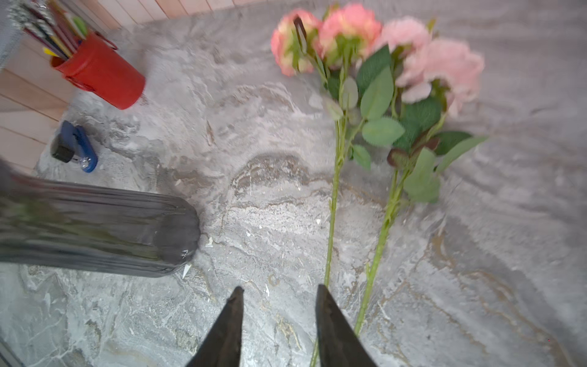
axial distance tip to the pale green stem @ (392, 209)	10.8 centimeters
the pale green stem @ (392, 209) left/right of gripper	Right
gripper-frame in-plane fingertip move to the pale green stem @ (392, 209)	Right 10.8 centimeters, down 2.6 centimeters
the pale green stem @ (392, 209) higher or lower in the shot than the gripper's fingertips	Higher
